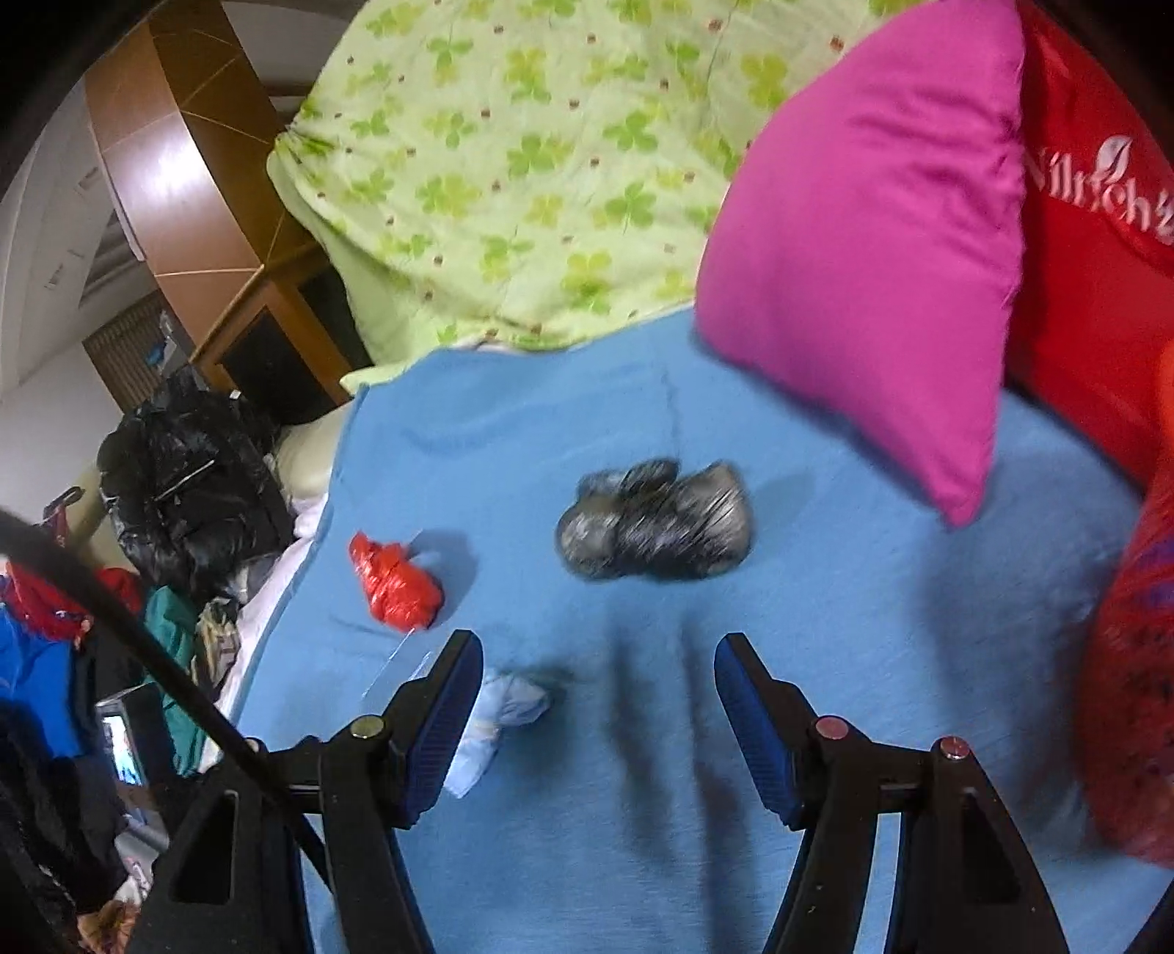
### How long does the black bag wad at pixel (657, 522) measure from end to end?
About 0.110 meters, I think.

